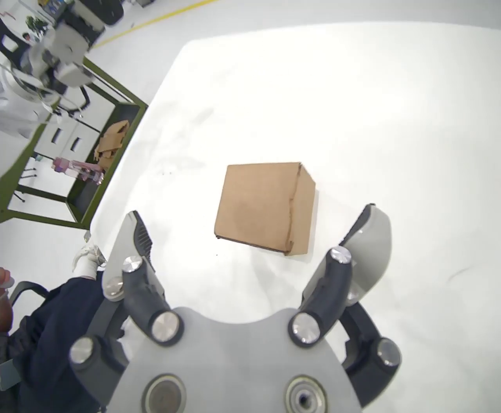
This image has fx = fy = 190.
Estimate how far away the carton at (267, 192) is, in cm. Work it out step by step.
Actual size ≈ 8.3 cm
Edge pixels: (259, 247), (272, 162)
Apparent size = √((272 - 259)² + (247 - 162)²) = 86 px
Distance = focal length · actual size / apparent size = 190 · 8.3 / 86 = 18.3 cm
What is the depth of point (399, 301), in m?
0.169
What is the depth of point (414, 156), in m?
0.192
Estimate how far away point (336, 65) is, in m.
0.263
